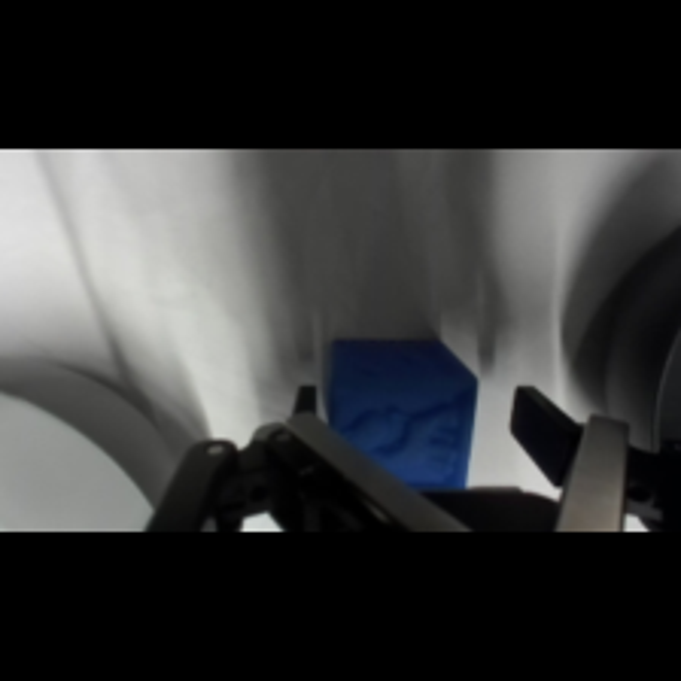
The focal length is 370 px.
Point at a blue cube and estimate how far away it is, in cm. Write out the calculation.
Location: (402, 408)
Opposite edges: (329, 414), (472, 414)
Apparent size = 472 - 329 = 143 px
True size ≈ 5.5 cm
Distance = focal length × true size / apparent size = 370 × 5.5 / 143 = 14.2 cm
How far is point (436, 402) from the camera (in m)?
0.14
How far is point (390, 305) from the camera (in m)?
0.18
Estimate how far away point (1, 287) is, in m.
0.17
